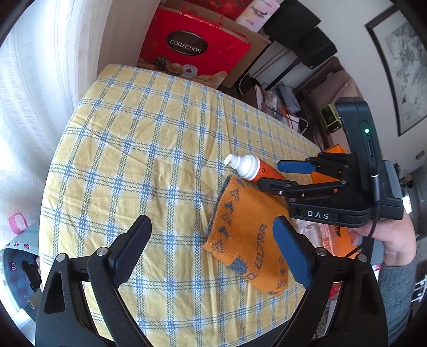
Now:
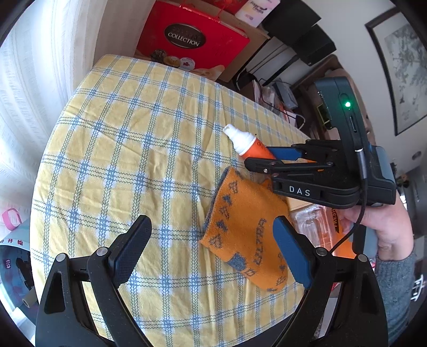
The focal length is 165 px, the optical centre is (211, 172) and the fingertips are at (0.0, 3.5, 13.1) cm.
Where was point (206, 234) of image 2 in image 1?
[209, 240]
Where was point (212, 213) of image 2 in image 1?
[215, 220]
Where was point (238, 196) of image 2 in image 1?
[239, 202]
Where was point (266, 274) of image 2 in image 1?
[267, 277]
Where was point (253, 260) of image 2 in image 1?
[254, 264]
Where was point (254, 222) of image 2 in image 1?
[255, 228]
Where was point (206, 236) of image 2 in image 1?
[209, 242]
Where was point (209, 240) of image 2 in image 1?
[212, 246]
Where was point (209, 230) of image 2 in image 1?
[211, 236]
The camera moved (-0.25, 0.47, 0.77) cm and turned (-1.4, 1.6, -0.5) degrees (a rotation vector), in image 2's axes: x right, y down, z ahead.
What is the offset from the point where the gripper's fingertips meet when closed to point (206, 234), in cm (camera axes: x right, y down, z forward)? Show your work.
Match in image 1: (209, 240)
Lens distortion: small
Corrected for the turn = (209, 240) rotated by (1.4, -1.6, 0.5) degrees = (204, 235)
Parallax in x = 204 - 206 = -2 px, too small to triangulate
Depth ≈ 13.8 cm
Right of the camera ≈ -0.5 cm
Down from the camera ≈ 5.5 cm
Offset = (right, down, depth) - fingertips = (-0.5, 5.5, 13.8) - (0.0, 3.5, 13.1) = (-0.5, 2.0, 0.7) cm
Between the fingers? no
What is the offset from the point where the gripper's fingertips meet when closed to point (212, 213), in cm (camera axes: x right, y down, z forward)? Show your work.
Match in image 1: (215, 220)
Lens distortion: small
Corrected for the turn = (215, 220) rotated by (1.4, -1.6, 0.5) degrees = (210, 216)
Parallax in y = 216 - 213 = 3 px, too small to triangulate
Depth ≈ 15.3 cm
Right of the camera = (x - centre x) · depth / focal length = (212 - 211) · 15.3 / 165 = 0.1 cm
Down from the camera = (y - centre y) · depth / focal length = (213 - 172) · 15.3 / 165 = 3.8 cm
Offset = (right, down, depth) - fingertips = (0.1, 3.8, 15.3) - (0.0, 3.5, 13.1) = (0.1, 0.3, 2.2) cm
Between the fingers? no
